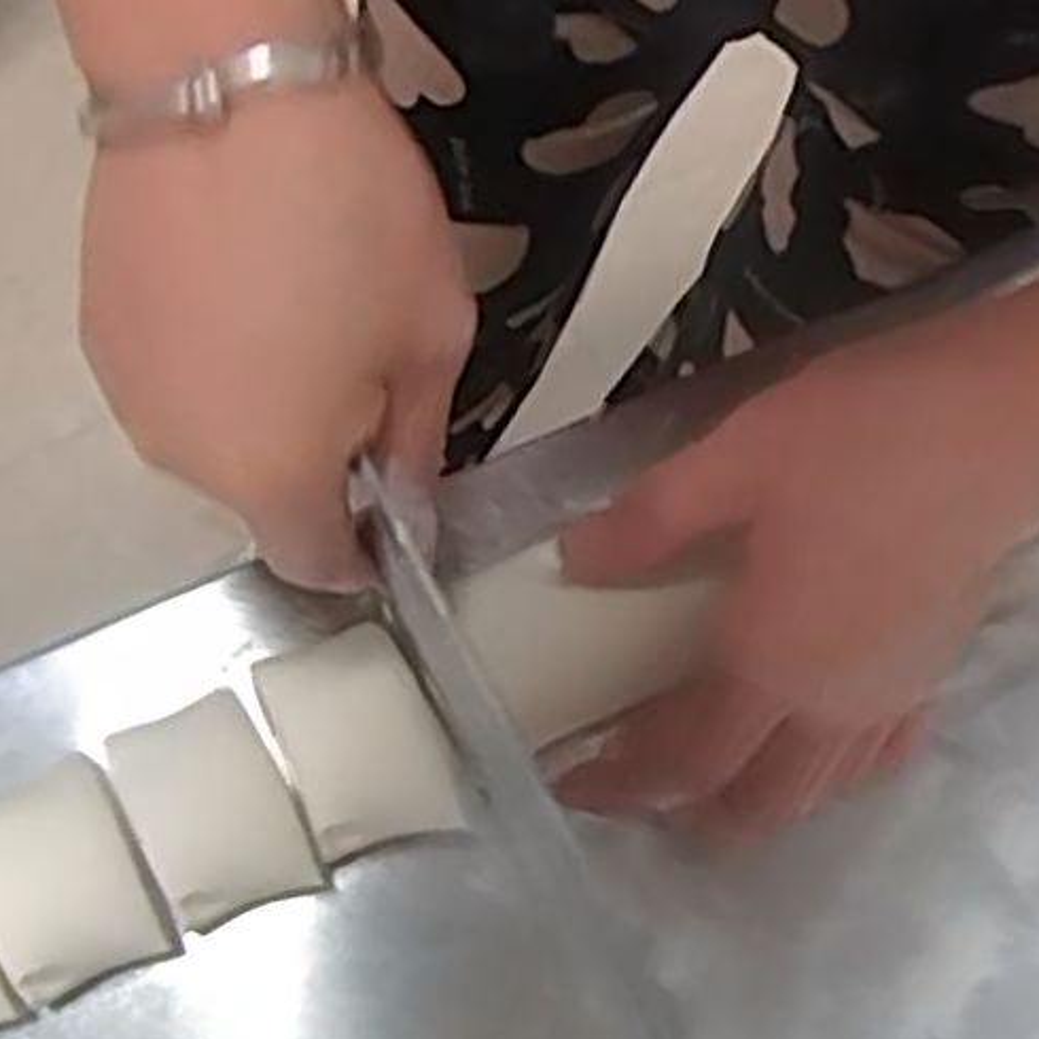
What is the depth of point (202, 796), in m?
0.370
